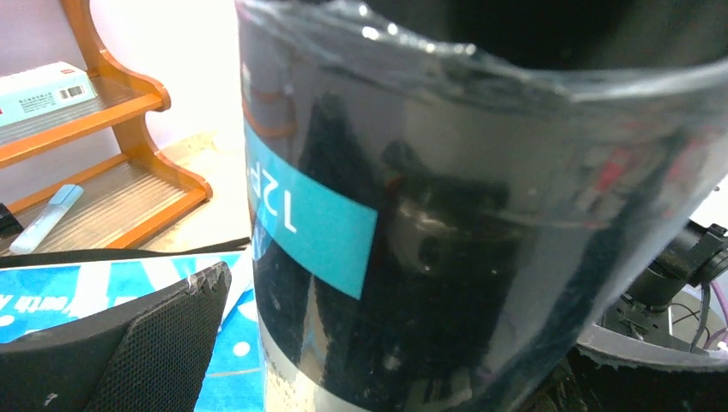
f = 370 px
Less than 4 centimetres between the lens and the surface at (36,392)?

No.

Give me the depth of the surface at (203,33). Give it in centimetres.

Around 64.4 centimetres.

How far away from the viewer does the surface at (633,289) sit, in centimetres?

The surface at (633,289) sits about 45.3 centimetres away.

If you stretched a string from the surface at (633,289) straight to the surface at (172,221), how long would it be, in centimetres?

Straight line: 60.9 centimetres.

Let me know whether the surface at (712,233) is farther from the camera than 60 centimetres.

No.

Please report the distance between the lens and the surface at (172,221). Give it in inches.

20.1 inches.

